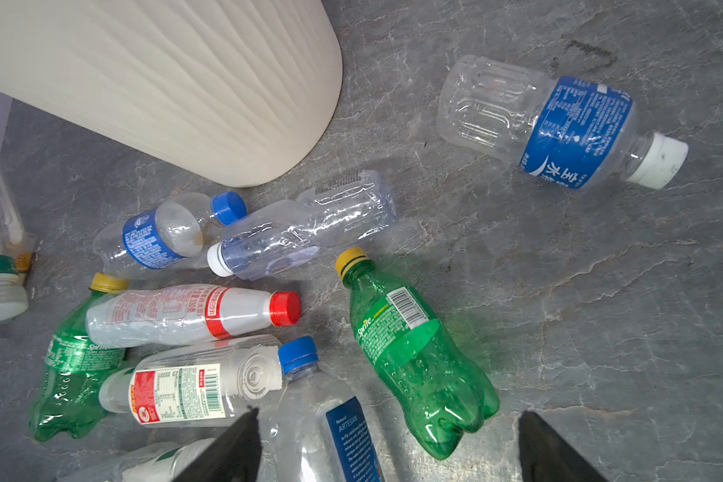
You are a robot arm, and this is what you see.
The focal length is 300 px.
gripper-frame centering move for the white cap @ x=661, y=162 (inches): right by 6.9, up by 2.1
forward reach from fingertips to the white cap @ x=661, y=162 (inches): 5.3
